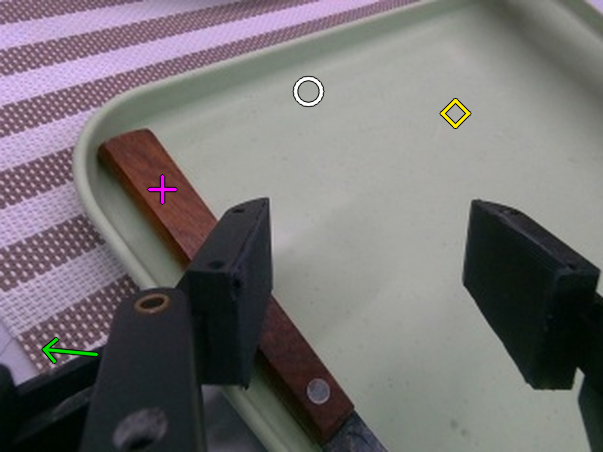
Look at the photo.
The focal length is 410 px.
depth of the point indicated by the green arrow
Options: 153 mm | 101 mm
101 mm
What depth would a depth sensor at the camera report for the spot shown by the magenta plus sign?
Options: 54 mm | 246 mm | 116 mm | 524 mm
116 mm
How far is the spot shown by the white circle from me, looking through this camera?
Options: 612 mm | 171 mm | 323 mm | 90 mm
171 mm
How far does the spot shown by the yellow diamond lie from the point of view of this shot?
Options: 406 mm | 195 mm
195 mm
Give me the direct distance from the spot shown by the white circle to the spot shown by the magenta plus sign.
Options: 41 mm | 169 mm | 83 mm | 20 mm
83 mm
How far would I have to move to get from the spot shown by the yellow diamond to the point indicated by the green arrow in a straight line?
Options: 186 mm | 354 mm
186 mm
